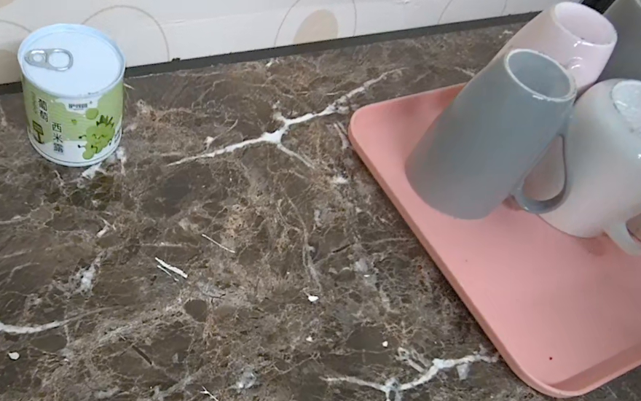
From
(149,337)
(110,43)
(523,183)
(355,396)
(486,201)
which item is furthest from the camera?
(523,183)

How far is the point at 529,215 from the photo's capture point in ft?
1.608

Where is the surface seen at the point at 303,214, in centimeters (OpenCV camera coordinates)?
(-1.6, 1.2, 40.5)

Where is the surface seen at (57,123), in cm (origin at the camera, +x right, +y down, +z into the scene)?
(-18.4, -5.4, 32.4)

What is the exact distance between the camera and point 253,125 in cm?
44.8

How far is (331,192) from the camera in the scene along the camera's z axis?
43.1cm

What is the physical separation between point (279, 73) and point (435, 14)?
0.257 meters

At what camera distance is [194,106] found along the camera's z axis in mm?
438

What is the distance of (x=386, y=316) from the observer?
374 mm

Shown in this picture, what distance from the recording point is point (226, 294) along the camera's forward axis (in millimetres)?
334

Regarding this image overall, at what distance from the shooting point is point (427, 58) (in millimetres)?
597

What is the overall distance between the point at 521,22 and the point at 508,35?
38 mm

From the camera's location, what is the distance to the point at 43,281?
28.7 centimetres

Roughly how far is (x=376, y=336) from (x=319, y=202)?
4.48 inches

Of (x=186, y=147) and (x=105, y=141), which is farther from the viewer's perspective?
(x=186, y=147)

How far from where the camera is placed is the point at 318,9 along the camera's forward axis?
573mm

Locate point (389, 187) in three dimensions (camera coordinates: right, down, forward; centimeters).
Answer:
(5.0, -0.8, 43.6)

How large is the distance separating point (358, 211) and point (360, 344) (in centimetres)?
11.4

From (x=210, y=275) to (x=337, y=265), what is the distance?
9.9 cm

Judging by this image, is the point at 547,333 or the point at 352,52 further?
the point at 352,52

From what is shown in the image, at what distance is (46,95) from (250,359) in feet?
0.711

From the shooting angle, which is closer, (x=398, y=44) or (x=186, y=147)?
(x=186, y=147)

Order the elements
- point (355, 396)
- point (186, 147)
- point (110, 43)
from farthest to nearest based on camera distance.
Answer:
point (186, 147) → point (110, 43) → point (355, 396)
